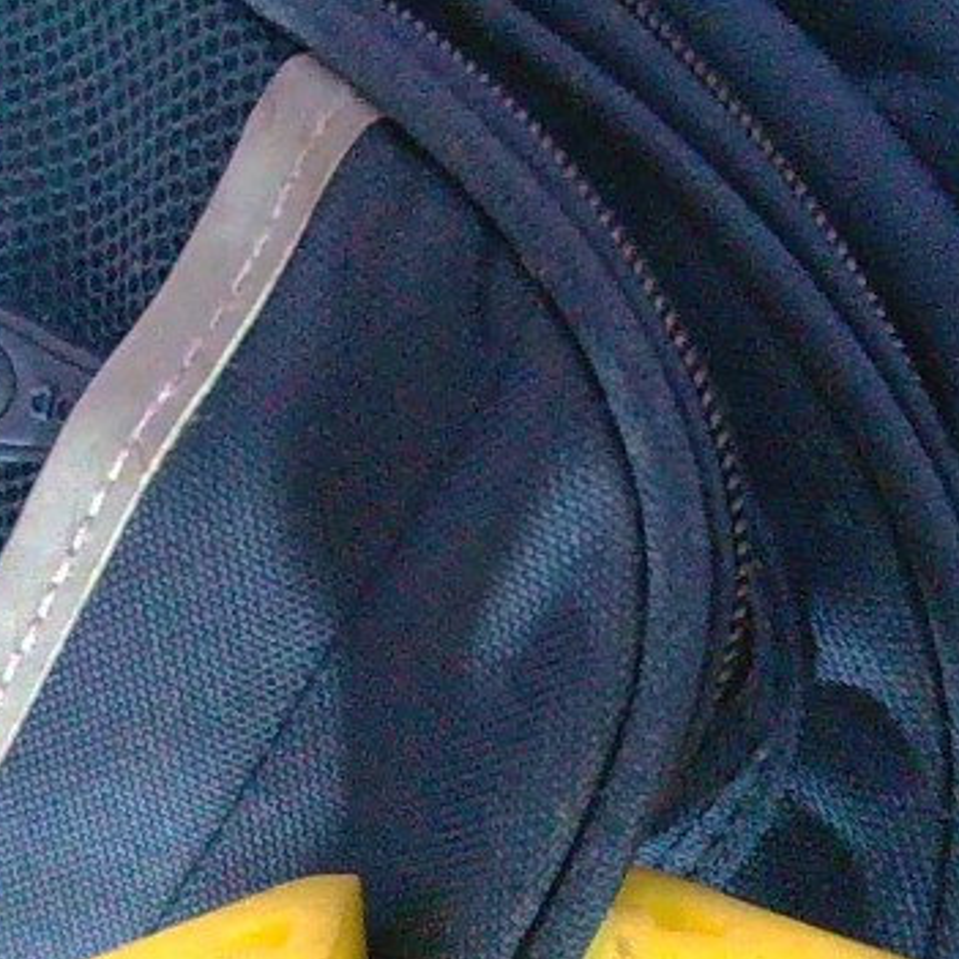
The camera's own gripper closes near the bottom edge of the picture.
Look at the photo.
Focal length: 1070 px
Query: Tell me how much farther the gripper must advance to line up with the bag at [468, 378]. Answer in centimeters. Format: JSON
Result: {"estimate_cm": 2.9}
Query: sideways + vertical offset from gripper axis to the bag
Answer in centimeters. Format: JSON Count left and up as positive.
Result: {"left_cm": 0.0, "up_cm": 4.0}
